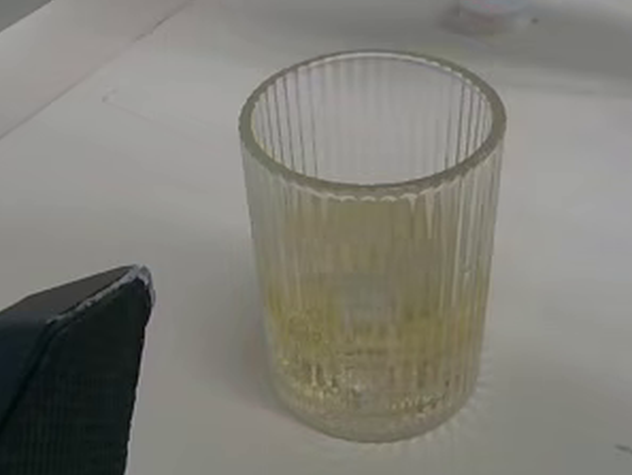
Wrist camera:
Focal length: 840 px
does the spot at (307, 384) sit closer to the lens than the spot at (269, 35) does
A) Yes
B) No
A
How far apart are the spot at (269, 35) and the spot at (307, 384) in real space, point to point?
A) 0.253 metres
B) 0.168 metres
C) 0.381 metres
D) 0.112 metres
A
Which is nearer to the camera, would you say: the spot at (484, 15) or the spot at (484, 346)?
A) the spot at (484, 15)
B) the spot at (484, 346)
B
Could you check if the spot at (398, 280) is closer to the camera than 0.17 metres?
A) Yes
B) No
B
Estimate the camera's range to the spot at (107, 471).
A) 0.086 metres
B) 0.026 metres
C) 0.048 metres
A
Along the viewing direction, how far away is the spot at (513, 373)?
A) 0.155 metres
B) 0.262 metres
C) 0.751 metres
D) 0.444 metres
B
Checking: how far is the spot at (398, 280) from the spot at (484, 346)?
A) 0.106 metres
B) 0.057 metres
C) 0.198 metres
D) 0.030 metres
B
